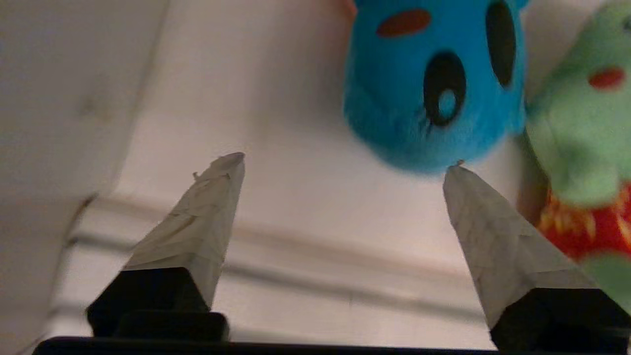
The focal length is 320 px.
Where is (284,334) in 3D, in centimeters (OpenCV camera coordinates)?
(-2.1, 10.1, 21.0)

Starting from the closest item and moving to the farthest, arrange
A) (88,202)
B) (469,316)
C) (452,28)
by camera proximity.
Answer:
1. (452,28)
2. (88,202)
3. (469,316)

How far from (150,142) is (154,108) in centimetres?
2.0

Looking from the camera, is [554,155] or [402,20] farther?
[554,155]

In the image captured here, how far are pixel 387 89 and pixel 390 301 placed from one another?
0.146m

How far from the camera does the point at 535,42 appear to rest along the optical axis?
23.1 centimetres

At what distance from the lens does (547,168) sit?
0.670ft

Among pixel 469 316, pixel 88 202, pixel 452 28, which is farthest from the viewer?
pixel 469 316

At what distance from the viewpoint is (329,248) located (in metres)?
0.211

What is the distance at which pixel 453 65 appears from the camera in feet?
0.470

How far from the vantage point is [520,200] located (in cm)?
22.9

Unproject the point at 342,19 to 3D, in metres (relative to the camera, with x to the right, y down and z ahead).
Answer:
(0.017, -0.106, 0.209)

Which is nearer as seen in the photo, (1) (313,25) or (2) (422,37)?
(2) (422,37)

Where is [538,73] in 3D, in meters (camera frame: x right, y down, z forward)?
(0.160, -0.078, 0.229)

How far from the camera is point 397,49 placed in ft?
0.483

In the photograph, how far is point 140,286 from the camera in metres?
0.071

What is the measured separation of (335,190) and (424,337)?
4.92 inches

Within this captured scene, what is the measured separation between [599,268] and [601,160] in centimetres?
6.3

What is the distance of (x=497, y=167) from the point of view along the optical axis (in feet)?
0.750

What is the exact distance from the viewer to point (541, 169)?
22.7cm

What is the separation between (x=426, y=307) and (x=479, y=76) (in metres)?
0.159

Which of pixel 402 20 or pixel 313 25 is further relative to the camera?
pixel 313 25

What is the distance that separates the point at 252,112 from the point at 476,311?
21.3cm
